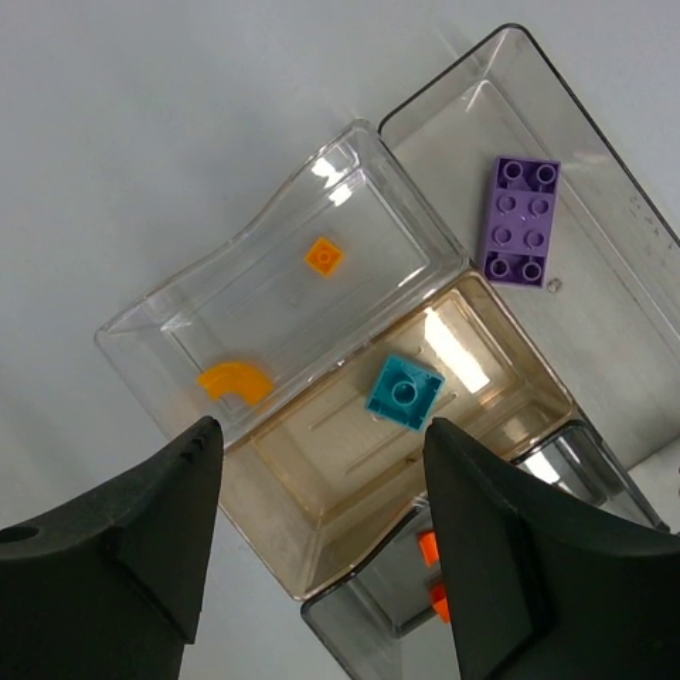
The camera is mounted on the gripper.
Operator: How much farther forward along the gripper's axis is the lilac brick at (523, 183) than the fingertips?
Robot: ~0.165 metres.
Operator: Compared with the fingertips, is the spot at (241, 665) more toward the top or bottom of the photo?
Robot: Bottom.
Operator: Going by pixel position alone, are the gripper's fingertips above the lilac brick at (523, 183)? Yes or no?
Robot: No.
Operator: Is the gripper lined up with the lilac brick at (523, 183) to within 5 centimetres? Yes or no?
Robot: No.
